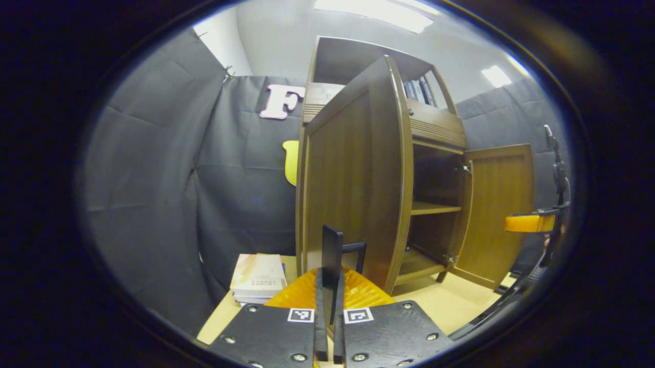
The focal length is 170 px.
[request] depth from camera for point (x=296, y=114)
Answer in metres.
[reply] Roughly 0.955 metres
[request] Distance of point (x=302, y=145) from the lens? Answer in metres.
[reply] Roughly 0.407 metres
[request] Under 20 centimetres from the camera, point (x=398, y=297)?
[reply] No
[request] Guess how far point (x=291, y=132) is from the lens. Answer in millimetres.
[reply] Roughly 941 millimetres
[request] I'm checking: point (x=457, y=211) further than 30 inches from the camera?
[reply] No
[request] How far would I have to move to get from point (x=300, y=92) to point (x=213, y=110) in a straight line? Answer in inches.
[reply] Roughly 25.2 inches
